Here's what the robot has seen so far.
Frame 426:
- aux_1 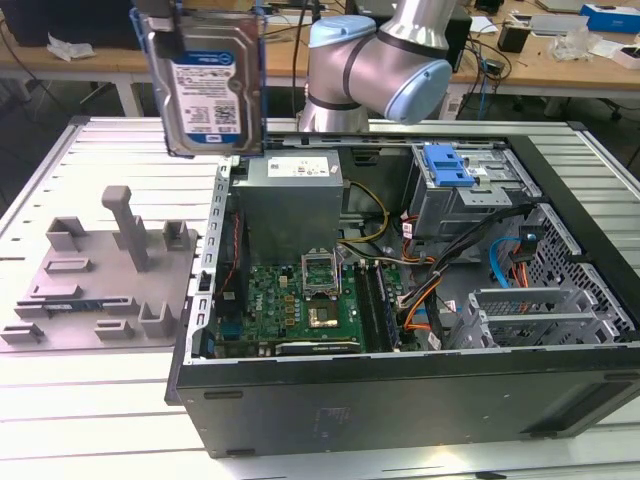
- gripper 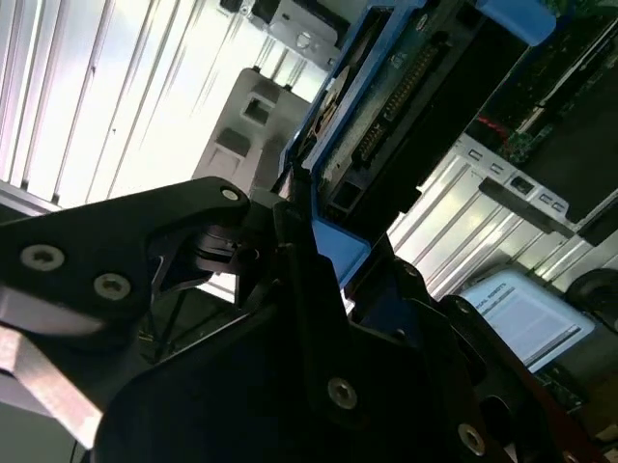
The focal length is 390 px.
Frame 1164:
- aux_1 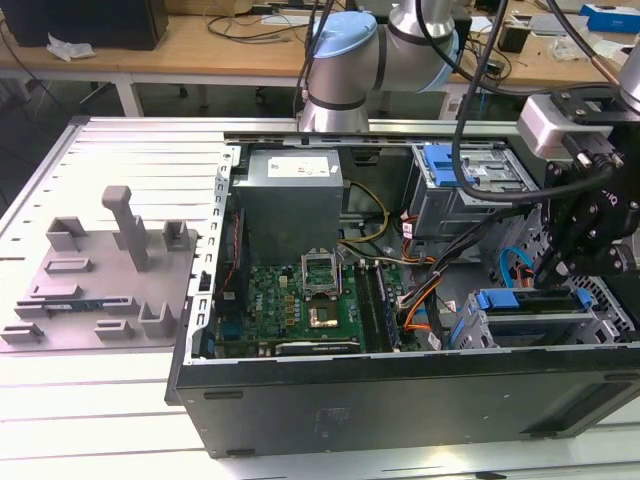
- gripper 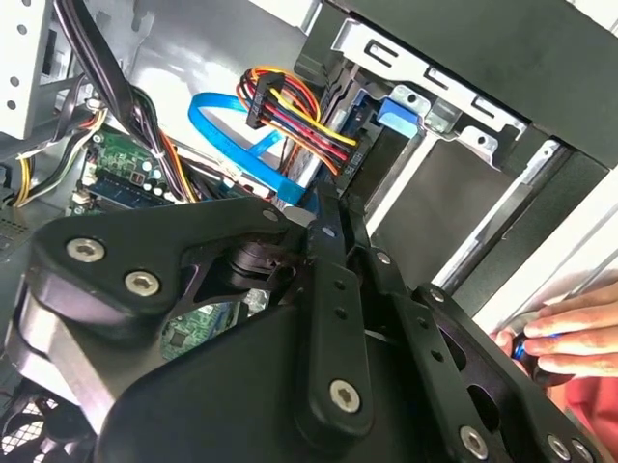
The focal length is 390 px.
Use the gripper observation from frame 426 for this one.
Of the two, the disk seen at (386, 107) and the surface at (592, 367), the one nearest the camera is the disk seen at (386, 107).
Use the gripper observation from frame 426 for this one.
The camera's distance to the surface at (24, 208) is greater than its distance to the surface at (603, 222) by 0.196 m.
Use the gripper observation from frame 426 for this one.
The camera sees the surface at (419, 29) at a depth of 0.116 m.
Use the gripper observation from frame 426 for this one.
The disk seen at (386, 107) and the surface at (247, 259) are 0.062 m apart.
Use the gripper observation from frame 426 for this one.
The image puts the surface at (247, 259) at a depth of 0.110 m.
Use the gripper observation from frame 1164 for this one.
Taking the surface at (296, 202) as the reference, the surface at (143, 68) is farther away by 0.138 m.
